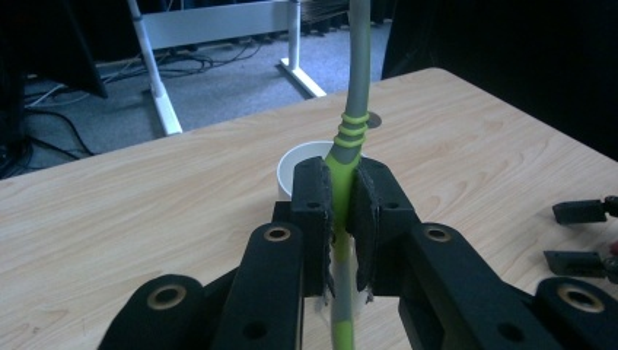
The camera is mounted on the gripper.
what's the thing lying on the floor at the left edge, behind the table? Some dark cables
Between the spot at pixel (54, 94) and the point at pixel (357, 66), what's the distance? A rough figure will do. 202 centimetres
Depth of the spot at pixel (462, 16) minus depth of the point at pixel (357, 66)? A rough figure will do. 114 centimetres
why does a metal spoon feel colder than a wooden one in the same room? Metal conducts heat away from your hand faster than wood does.
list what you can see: A black gripper holding a green and grey handle, a white round container, a wooden table, part of another black gripper, a white metal frame, cables and a carpeted floor.
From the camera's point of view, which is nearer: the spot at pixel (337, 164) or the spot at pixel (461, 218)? the spot at pixel (337, 164)
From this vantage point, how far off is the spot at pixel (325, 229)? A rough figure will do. 8 centimetres
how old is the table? Can't tell the table's age from a photo.
